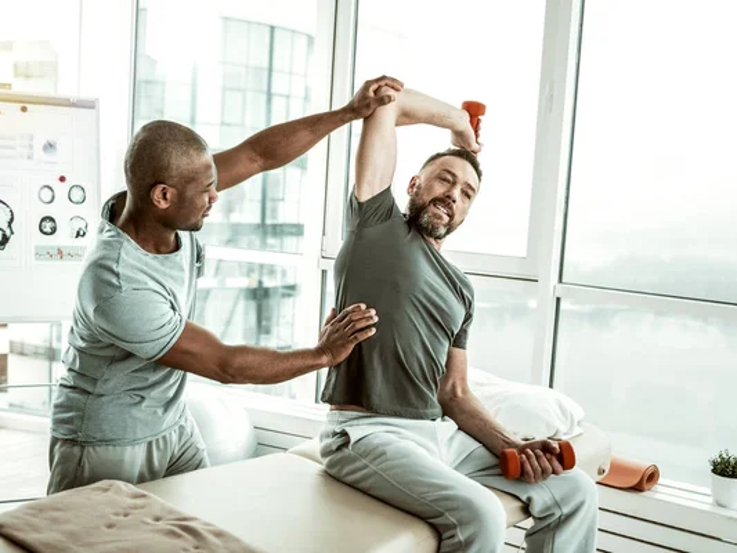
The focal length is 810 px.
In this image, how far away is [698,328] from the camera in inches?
111

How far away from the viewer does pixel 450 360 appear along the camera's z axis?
2.24 meters

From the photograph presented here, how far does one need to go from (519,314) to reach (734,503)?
3.26 ft

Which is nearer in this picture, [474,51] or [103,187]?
[474,51]

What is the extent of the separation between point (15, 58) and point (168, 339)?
9.18 ft

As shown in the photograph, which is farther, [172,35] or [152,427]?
[172,35]

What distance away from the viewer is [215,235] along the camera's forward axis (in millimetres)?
3795

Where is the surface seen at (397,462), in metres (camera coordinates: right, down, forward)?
(0.07, 0.43, 1.88)

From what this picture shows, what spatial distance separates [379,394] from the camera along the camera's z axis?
2.03 m

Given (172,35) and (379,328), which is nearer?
(379,328)

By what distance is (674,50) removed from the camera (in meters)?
2.83

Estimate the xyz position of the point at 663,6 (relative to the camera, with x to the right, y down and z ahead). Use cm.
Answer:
(102, -94, 284)

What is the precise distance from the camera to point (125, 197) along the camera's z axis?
1900 millimetres

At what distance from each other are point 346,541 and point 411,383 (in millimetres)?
532

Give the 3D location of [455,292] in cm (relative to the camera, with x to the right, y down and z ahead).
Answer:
(23, 4, 219)

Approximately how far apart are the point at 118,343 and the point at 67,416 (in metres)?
0.24

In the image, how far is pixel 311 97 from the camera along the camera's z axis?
351 centimetres

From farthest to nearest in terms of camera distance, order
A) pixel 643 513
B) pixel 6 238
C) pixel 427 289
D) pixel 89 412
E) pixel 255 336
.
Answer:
pixel 255 336 > pixel 6 238 > pixel 643 513 > pixel 427 289 > pixel 89 412

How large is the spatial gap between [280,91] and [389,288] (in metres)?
1.84

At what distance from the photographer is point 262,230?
3712 mm

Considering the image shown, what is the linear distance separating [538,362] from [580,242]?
0.48 meters

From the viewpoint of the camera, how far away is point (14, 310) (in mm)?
3163

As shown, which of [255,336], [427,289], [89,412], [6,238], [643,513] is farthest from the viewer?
[255,336]
